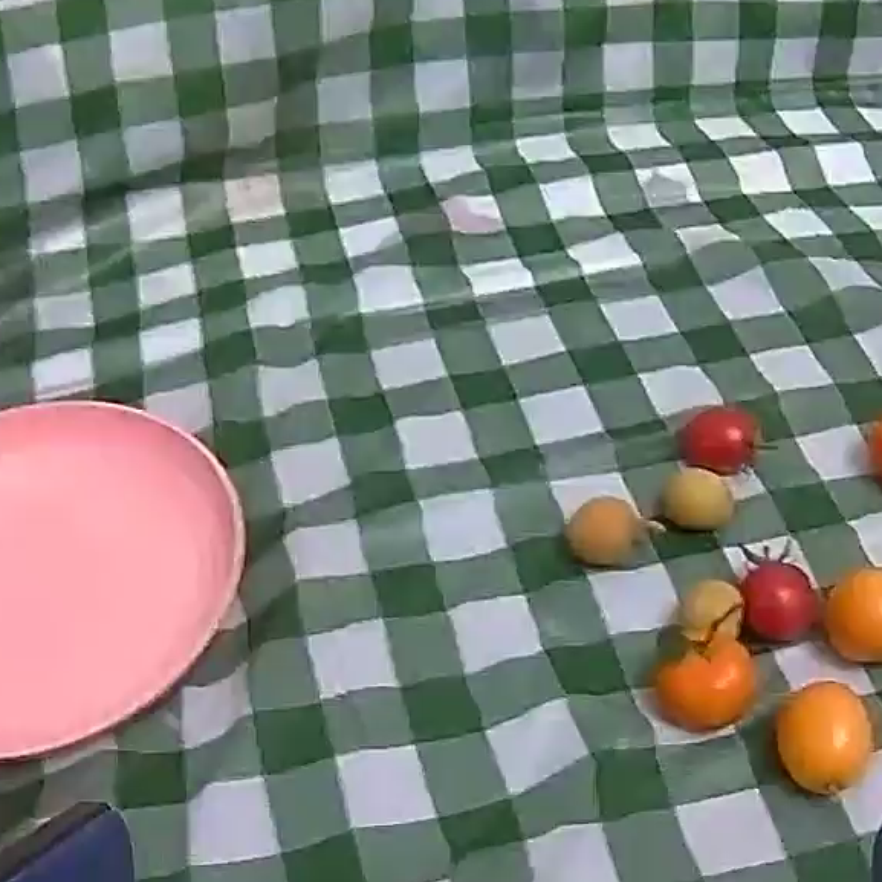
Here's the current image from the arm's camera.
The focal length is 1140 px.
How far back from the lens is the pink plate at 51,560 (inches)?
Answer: Looks like 19.2 in.
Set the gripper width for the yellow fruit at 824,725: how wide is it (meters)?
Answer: Looks like 0.035 m.
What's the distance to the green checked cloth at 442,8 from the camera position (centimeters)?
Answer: Depth: 63.5 cm.
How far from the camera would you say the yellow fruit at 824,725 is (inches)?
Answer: Roughly 15.6 in from the viewpoint.
